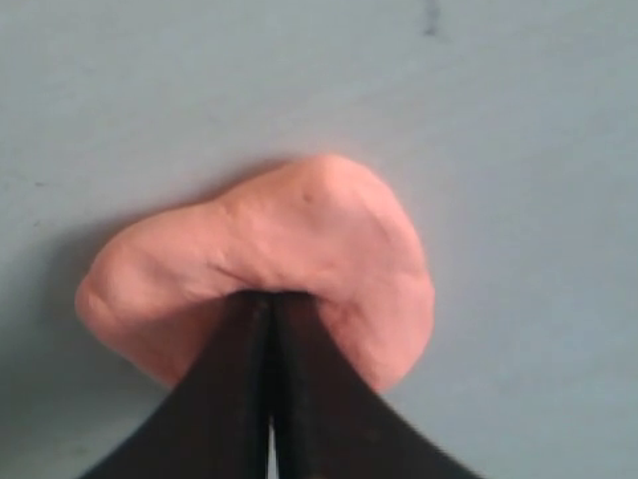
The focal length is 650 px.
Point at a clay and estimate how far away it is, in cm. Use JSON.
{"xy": [316, 227], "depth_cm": 11.2}
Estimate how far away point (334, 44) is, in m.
0.108
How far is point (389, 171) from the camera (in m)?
0.119
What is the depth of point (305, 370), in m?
0.087
